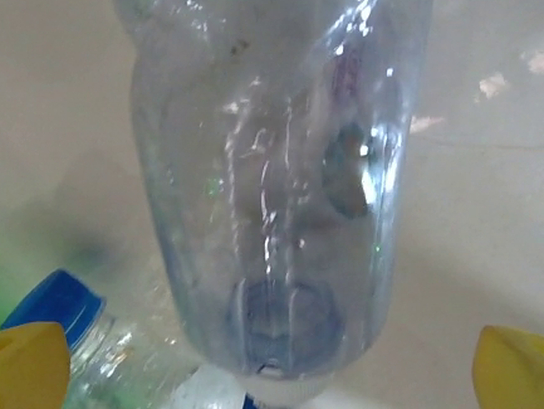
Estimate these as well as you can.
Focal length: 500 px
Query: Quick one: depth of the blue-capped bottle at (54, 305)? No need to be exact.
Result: 15 centimeters
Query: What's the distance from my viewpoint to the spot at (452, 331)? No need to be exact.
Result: 17 centimeters
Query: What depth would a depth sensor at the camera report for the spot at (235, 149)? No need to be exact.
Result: 13 centimeters
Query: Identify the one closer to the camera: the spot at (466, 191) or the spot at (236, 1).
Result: The spot at (236, 1)
